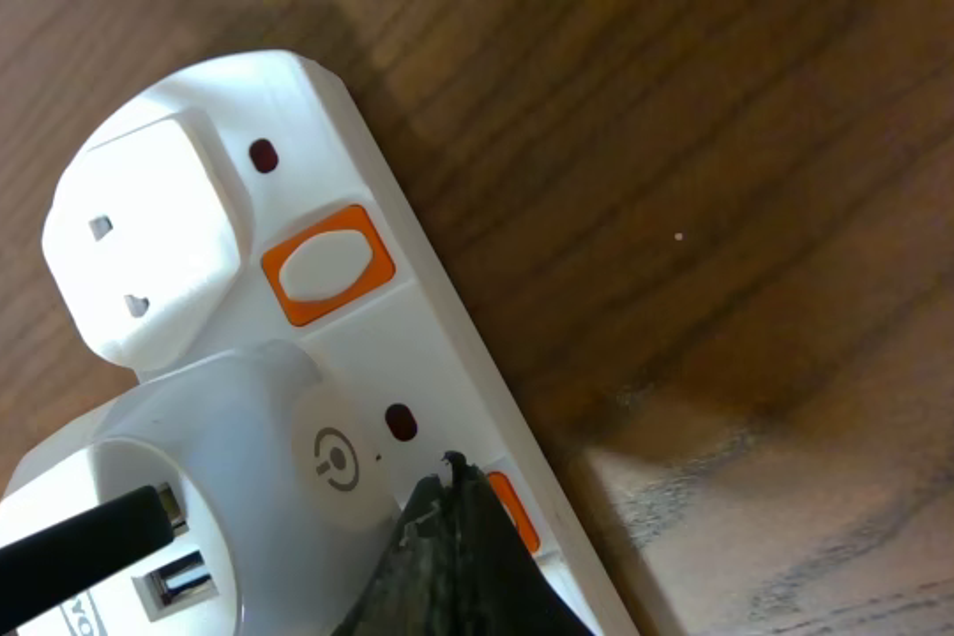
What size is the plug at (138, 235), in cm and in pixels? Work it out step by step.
Real size ≈ 4.5 cm
Edges: (98, 147), (188, 345)
Size in pixels = √((188 − 98)² + (345 − 147)²) = 217 px
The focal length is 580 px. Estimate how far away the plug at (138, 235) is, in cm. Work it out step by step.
Distance = focal length × real size ÷ size in pixels = 580 × 4.5 ÷ 217 = 12.0 cm
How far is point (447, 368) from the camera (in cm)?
10.7
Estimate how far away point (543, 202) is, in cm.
11.7
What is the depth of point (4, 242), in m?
0.178
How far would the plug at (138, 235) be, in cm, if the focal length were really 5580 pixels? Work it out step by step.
Distance = focal length × real size ÷ size in pixels = 5580 × 4.5 ÷ 217 = 115.7 cm
